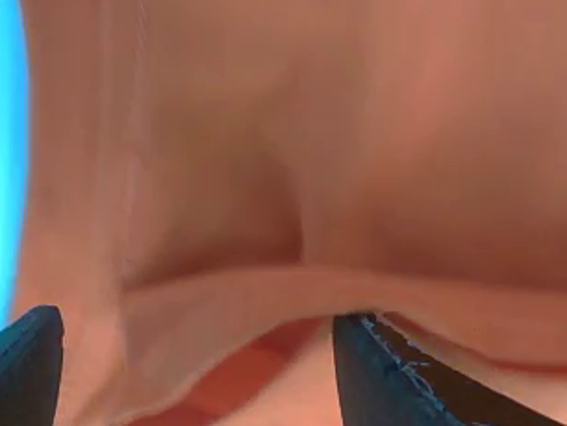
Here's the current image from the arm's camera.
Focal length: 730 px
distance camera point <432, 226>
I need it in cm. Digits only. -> 16.7
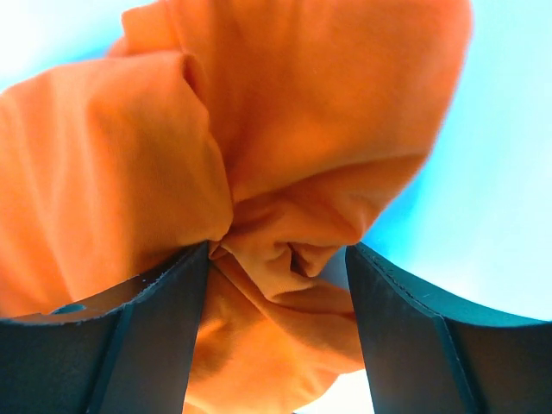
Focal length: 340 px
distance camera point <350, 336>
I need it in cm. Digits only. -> 14.4
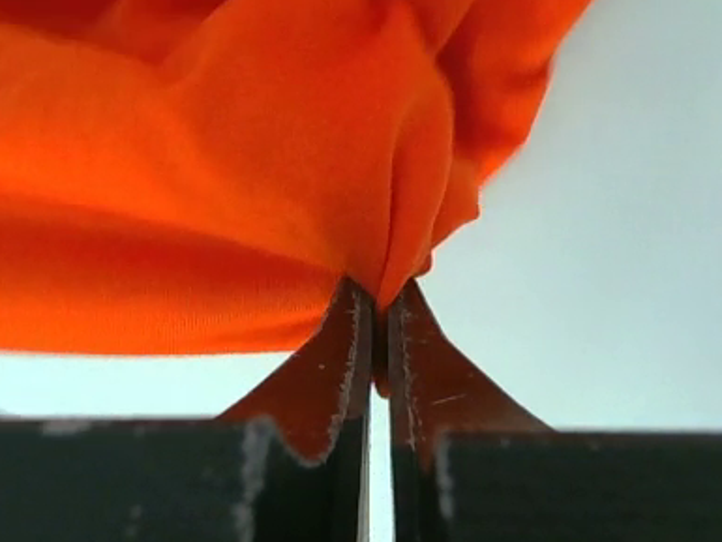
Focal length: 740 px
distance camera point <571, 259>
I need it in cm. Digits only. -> 24.3
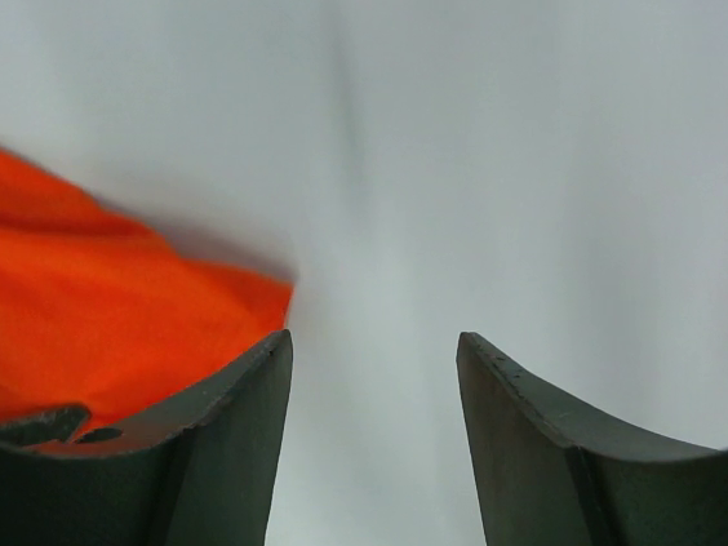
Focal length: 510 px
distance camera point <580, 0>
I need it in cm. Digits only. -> 26.1
